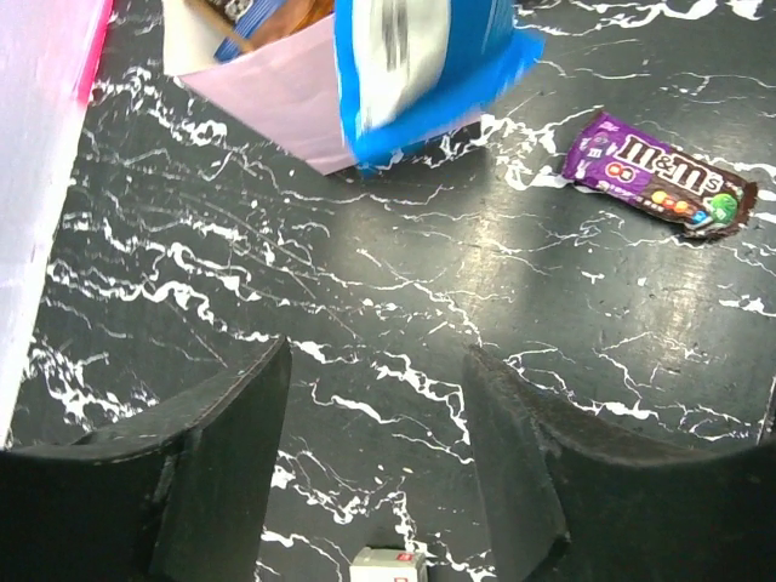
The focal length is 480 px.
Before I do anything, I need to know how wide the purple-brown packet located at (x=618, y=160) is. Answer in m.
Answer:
0.050
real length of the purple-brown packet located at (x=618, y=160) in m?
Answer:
0.128
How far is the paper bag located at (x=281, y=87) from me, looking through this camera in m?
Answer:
0.272
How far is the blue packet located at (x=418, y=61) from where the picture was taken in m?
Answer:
0.123
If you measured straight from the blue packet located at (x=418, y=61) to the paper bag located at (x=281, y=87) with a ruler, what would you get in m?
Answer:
0.173
